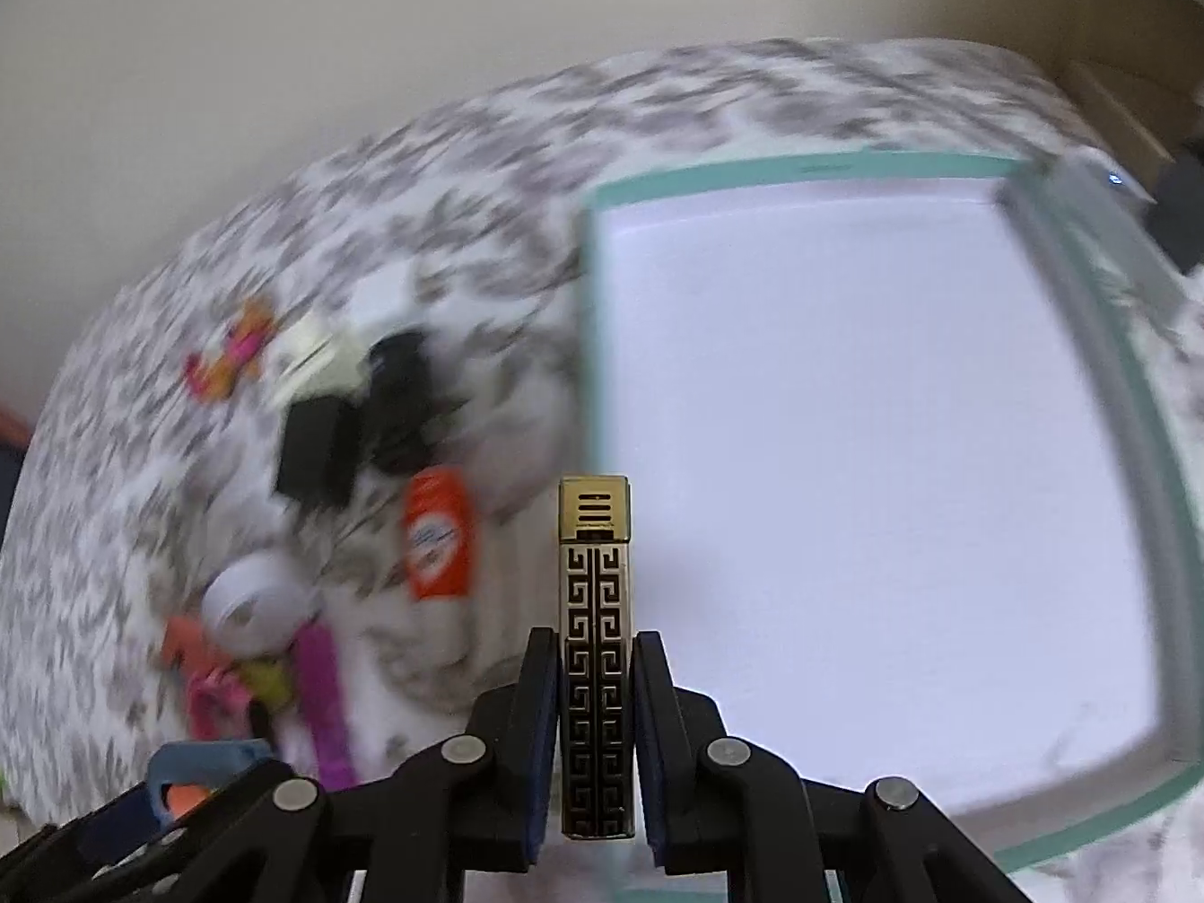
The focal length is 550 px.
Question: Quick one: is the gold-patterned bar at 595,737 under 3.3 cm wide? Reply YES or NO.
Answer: YES

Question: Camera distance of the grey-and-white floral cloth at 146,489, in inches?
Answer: about 12.6 in

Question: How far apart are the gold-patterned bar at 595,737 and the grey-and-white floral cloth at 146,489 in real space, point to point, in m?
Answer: about 0.403 m

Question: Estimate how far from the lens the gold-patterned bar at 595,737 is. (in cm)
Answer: about 10.4 cm

